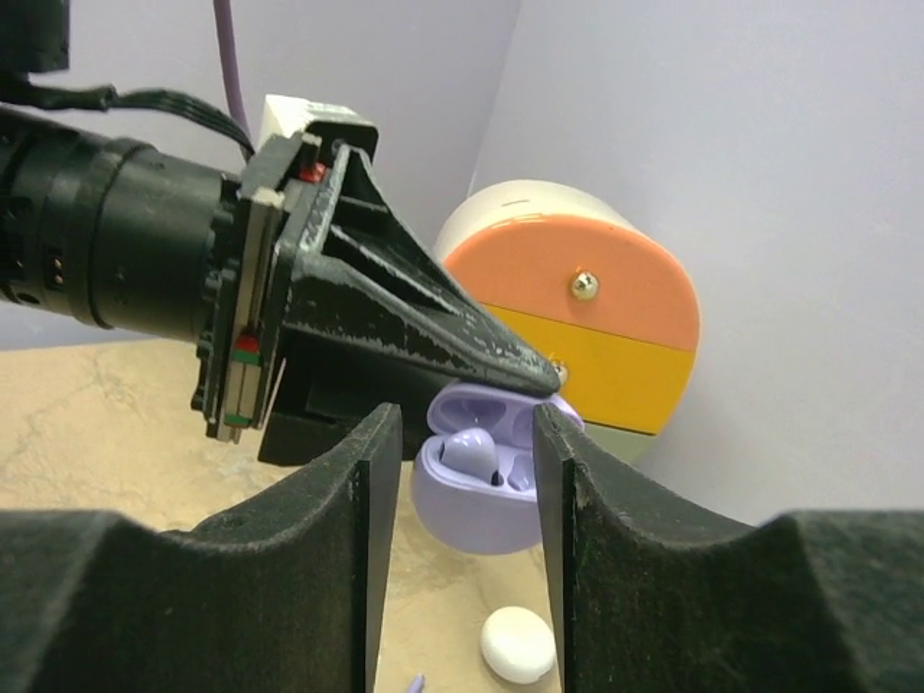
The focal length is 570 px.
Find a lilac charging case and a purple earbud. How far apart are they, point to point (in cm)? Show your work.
Lilac charging case: at (472, 516), depth ≈ 15.8 cm
Purple earbud: at (469, 454), depth ≈ 15.5 cm
Difference in the image plane ≈ 1.8 cm
Depth difference = 15.8 − 15.5 = 0.3 cm
Distance = √(difference in the image plane² + depth difference²) = √(1.8² + 0.3²) = 1.8 cm
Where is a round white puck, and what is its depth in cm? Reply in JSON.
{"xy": [517, 641], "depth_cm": 36.1}
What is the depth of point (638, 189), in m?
0.589
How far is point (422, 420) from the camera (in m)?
0.172
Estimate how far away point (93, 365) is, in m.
0.529
